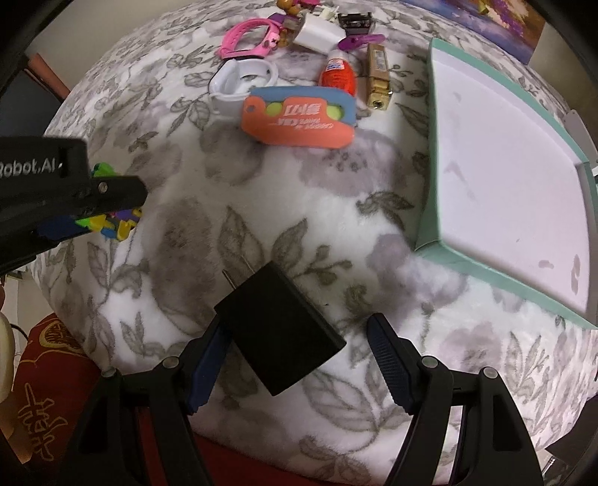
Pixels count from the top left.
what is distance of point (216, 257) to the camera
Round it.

Approximately 0.13 m.

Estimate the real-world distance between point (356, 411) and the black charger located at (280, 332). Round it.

0.07 m

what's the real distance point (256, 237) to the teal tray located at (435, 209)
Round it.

It's about 0.10 m.

